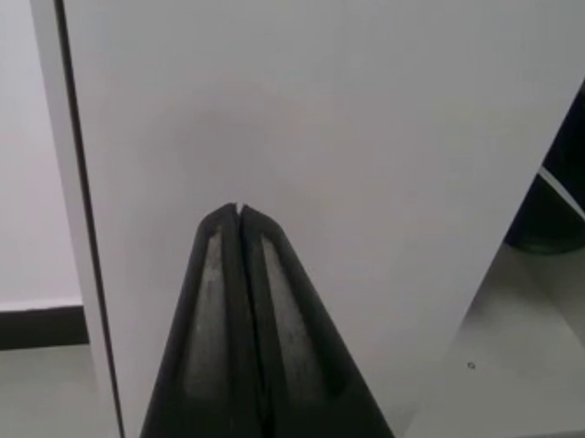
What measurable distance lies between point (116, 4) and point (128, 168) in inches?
2.73

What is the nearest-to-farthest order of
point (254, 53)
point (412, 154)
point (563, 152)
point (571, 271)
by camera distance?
point (254, 53) < point (412, 154) < point (563, 152) < point (571, 271)

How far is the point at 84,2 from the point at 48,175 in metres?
0.417

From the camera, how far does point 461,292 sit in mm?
380

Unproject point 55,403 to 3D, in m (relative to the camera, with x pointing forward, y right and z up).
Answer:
(0.664, -0.295, -0.231)

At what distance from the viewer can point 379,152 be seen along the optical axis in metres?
0.285

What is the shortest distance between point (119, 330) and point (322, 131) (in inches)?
5.74

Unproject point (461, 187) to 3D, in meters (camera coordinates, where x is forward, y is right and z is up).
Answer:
(0.317, 0.086, 0.016)

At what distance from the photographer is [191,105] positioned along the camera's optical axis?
0.234 meters

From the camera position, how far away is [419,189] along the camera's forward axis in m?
0.309

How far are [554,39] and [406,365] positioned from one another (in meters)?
0.238

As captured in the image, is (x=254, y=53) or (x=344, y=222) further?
(x=344, y=222)

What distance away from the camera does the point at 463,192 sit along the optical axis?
32.0 centimetres

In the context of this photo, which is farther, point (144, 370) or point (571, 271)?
point (571, 271)

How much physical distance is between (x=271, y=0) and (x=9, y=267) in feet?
1.812

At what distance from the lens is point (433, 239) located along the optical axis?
0.339 m

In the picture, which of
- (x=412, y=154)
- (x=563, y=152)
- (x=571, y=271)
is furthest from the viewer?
(x=571, y=271)

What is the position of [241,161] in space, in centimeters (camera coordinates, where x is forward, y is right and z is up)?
(26.0, -2.4, 2.6)

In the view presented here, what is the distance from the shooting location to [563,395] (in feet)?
2.038

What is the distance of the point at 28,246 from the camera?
0.626 m

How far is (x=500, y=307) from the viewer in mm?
695

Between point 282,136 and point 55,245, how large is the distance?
1.539ft
